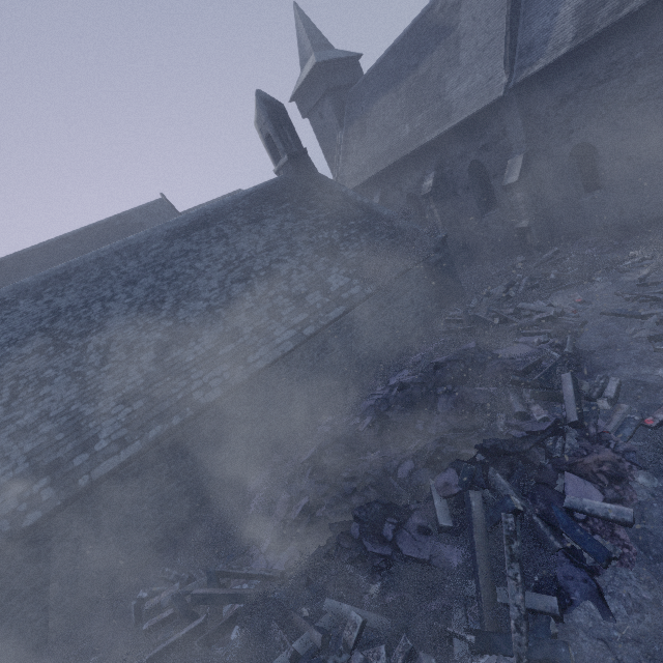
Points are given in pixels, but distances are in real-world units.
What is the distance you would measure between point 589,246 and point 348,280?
33.4ft

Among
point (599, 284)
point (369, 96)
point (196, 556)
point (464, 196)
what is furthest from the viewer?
point (369, 96)

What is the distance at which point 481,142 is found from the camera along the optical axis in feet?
49.3

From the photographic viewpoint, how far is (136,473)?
8.98 meters

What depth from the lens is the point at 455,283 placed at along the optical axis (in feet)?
48.6

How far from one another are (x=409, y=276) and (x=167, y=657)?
13.0 metres

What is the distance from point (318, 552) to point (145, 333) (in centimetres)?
875

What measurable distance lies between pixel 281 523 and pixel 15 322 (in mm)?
11596

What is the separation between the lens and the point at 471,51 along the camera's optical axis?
14.7 meters

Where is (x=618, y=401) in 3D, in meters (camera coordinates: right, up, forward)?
(5.96, -1.45, 6.87)

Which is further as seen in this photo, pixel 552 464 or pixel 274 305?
pixel 274 305

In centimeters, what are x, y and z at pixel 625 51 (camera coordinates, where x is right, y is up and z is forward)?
(944, 901, 1066)

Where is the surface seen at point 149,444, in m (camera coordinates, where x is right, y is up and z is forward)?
(-4.91, -3.06, 8.95)

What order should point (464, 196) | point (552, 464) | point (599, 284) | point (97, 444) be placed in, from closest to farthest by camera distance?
point (552, 464) → point (97, 444) → point (599, 284) → point (464, 196)

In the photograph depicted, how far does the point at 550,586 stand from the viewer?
15.1 feet

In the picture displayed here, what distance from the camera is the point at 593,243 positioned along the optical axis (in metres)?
13.7

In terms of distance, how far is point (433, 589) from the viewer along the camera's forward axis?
16.2 feet

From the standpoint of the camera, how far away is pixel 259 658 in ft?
17.7

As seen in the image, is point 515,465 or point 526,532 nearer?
point 526,532

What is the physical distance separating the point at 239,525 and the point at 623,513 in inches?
308

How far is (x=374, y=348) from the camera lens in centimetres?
1301

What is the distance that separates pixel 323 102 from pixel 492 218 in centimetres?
1584

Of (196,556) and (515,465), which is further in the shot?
(196,556)
